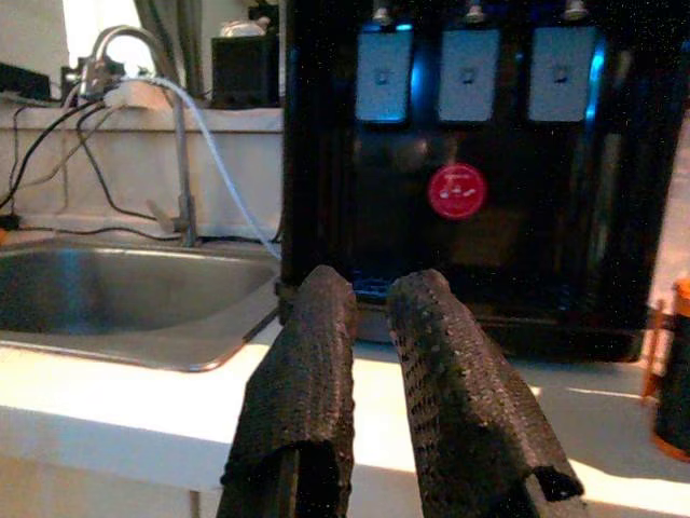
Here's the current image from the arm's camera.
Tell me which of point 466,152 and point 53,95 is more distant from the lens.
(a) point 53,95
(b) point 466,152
a
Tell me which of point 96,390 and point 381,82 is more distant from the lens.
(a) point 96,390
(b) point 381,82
b
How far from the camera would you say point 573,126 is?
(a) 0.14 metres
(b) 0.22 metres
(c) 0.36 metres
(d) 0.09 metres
c
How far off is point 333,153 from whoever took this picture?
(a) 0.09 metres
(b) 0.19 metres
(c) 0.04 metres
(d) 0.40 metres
d
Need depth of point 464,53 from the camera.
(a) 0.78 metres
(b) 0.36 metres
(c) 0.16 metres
b
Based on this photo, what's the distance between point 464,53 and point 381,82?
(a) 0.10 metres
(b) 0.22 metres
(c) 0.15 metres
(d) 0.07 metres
d
